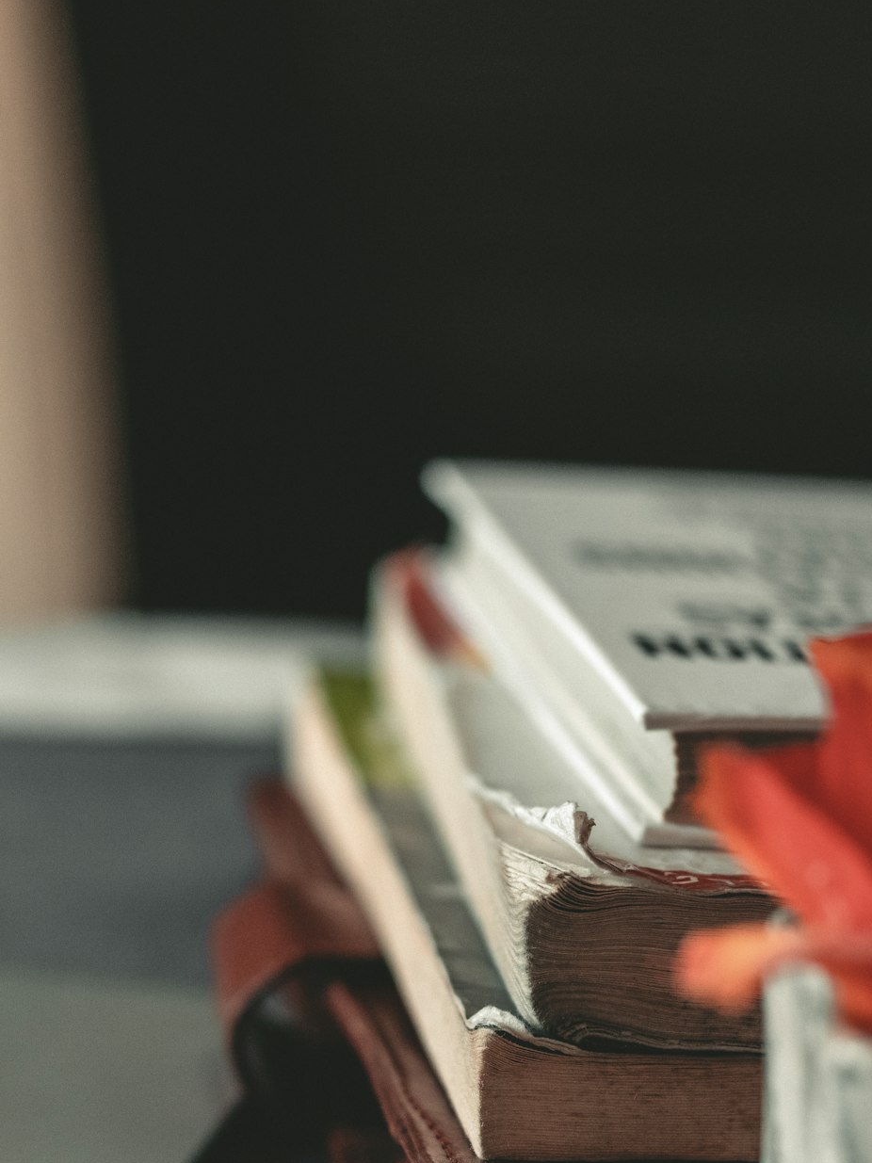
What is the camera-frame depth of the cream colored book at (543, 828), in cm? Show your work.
Edges: (371, 651), (760, 1040)
Actual size across the view ≈ 12.0 cm
Apparent size = √((760 − 371)² + (1040 − 651)²) = 550 px
Focal length ≈ 4120 px
Depth = focal length × actual size / apparent size = 4120 × 12.0 / 550 = 89.9 cm
